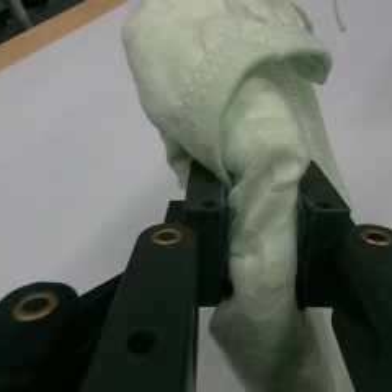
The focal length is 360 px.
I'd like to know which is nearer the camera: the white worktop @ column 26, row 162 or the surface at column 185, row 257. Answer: the surface at column 185, row 257
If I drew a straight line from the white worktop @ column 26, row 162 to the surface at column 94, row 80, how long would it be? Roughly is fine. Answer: 11 cm
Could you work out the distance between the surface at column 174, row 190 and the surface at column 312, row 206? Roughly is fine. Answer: 15 cm
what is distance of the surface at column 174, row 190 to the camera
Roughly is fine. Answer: 23 cm
